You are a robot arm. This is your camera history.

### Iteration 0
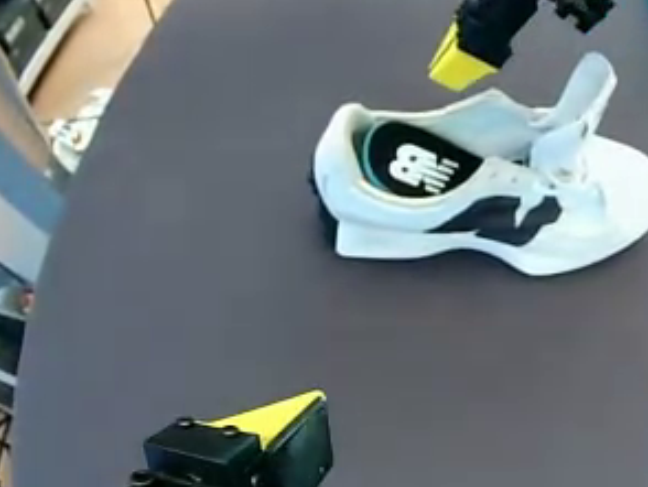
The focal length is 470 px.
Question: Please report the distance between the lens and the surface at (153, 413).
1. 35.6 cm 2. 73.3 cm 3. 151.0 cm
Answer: 1

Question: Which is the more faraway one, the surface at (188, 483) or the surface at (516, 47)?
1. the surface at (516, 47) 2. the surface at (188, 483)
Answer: 1


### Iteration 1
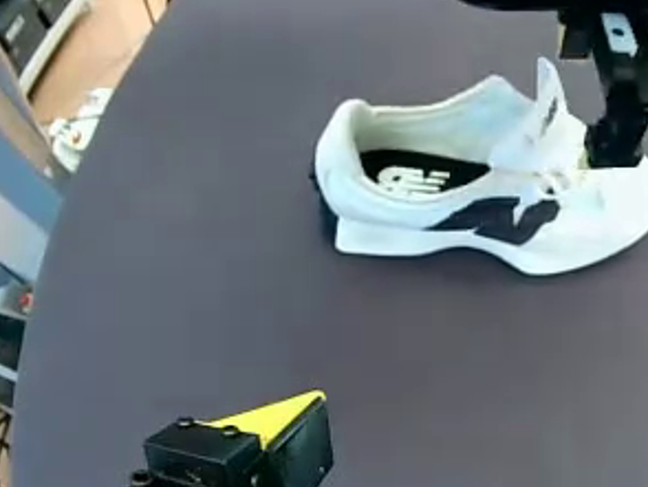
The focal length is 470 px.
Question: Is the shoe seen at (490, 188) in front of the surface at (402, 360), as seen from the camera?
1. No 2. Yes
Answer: 2

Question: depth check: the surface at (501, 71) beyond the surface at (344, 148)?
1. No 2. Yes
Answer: 2

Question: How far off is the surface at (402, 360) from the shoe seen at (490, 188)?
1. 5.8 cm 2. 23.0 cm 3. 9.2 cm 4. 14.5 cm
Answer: 4


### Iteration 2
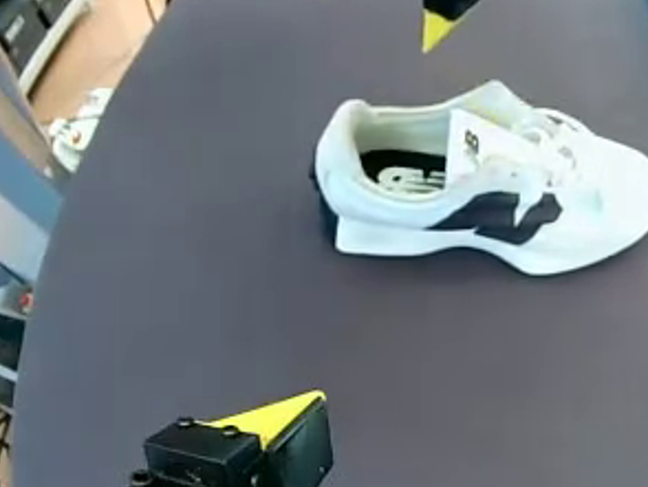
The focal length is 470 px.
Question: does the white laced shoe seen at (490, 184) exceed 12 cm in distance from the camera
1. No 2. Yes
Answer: 2

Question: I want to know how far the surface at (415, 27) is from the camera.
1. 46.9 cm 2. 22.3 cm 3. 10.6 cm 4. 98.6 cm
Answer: 1

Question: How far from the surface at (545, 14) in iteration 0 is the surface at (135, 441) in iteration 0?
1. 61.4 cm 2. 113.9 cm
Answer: 1

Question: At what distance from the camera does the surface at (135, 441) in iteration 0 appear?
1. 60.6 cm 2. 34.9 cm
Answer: 2


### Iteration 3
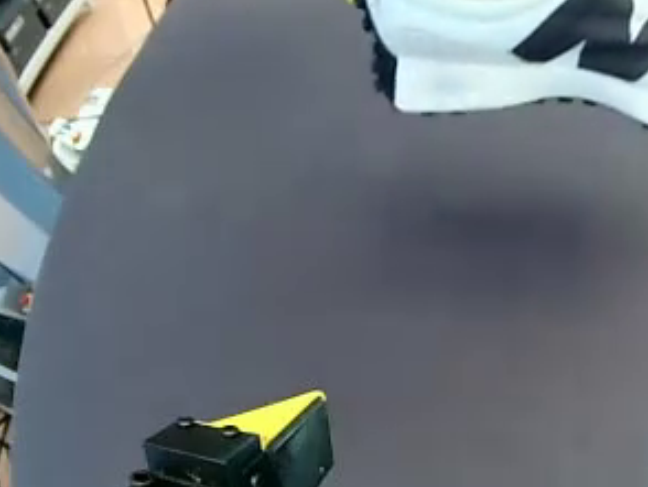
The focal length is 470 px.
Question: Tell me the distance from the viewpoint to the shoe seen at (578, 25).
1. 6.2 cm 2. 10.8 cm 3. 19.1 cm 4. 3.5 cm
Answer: 3

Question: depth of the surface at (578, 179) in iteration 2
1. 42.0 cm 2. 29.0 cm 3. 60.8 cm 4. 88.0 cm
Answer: 2


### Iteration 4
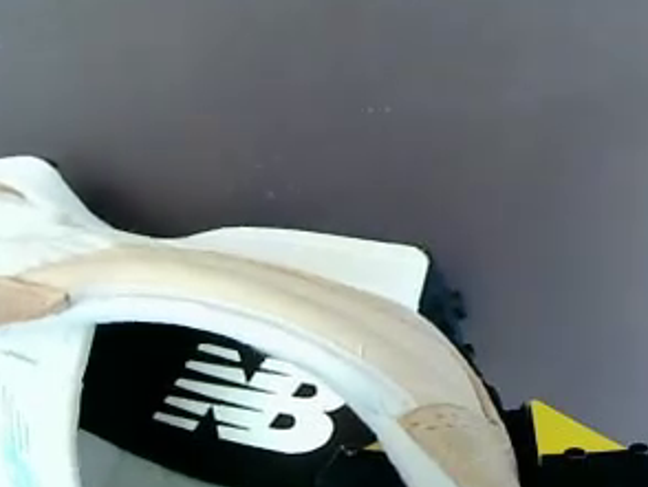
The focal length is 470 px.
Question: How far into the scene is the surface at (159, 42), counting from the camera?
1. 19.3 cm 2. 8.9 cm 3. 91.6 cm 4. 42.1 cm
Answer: 1

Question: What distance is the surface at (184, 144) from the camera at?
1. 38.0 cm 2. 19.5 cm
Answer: 2


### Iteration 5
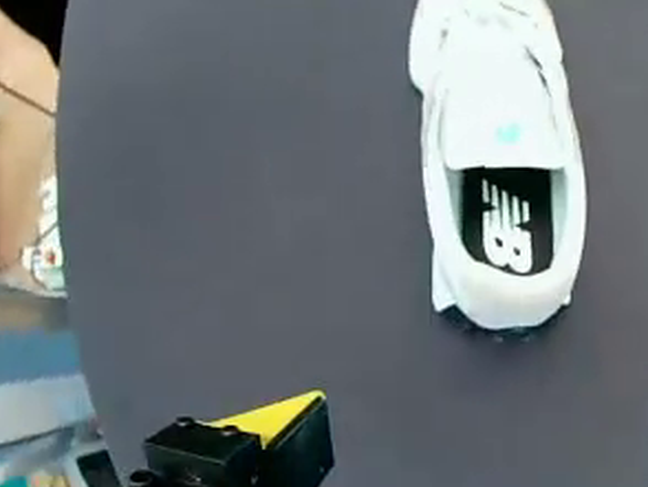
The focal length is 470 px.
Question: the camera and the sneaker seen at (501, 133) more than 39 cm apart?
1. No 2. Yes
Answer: 1

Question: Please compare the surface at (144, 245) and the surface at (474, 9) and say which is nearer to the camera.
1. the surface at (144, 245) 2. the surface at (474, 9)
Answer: 2

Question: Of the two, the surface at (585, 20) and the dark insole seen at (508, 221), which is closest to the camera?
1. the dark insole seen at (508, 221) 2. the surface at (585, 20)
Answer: 1

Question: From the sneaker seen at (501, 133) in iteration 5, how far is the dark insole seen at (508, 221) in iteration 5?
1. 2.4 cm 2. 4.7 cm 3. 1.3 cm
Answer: 2

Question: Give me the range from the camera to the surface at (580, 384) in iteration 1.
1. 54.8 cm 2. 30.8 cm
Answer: 2

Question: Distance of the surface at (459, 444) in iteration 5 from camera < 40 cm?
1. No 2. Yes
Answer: 2

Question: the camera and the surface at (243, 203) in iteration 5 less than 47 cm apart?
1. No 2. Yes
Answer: 2

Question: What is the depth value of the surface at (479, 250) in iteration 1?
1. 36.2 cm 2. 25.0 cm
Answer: 1

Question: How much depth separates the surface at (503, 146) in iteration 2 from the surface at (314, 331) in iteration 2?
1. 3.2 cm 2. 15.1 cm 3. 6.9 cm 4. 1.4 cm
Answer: 3

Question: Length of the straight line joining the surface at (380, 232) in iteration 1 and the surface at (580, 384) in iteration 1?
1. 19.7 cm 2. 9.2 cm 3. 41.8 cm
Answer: 1

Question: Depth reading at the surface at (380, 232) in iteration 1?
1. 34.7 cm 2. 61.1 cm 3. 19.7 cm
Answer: 1

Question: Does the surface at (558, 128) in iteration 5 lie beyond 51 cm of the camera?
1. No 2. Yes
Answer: 1

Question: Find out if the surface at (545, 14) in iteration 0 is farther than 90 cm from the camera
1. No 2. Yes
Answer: 1

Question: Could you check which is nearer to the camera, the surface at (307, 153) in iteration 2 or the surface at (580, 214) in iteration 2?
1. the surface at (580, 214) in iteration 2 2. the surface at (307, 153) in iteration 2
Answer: 1

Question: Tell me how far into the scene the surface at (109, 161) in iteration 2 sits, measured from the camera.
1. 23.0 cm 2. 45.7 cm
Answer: 2

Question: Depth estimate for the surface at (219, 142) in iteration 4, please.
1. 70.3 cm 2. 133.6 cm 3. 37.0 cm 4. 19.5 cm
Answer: 4

